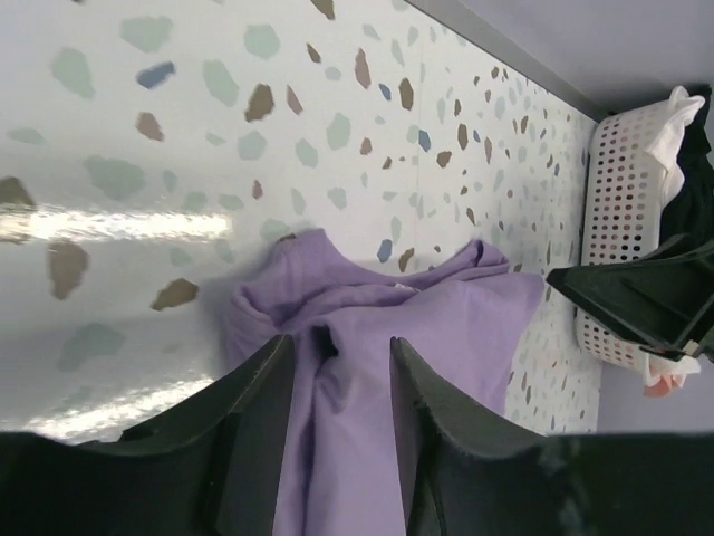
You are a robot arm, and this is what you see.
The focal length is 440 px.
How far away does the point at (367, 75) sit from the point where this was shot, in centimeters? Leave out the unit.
24.5
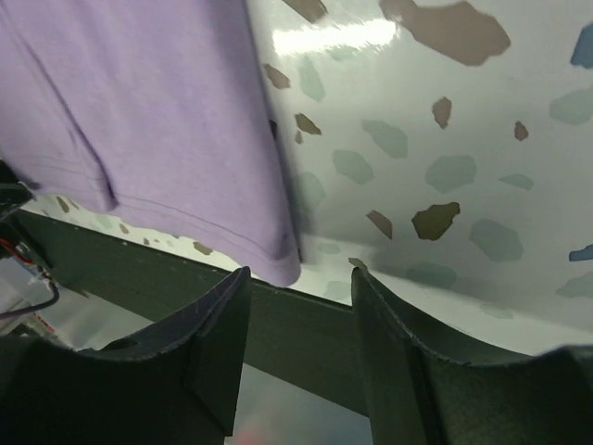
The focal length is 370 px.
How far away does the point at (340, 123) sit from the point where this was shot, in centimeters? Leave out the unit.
11.6
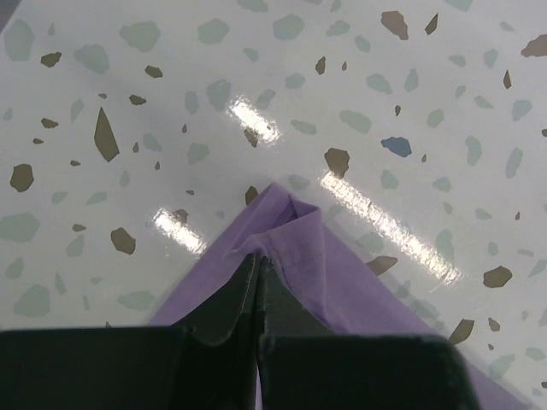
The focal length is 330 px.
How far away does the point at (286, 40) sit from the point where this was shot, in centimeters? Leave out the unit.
20.1
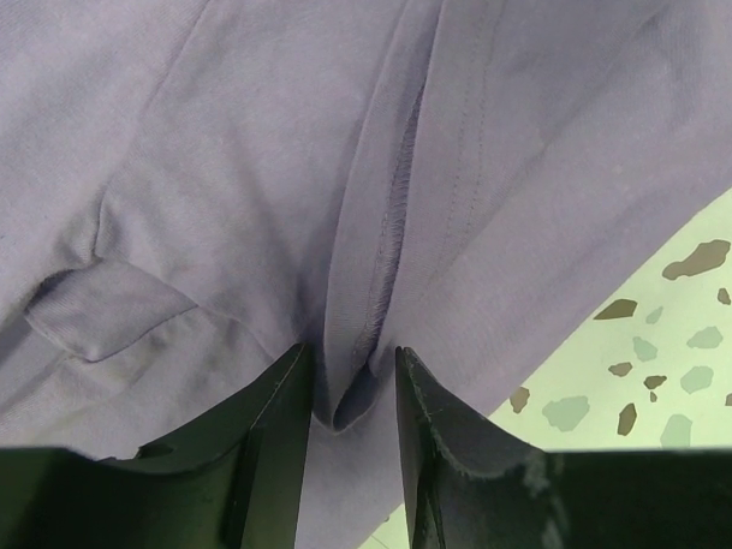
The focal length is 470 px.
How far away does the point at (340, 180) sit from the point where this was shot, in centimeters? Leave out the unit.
14.8
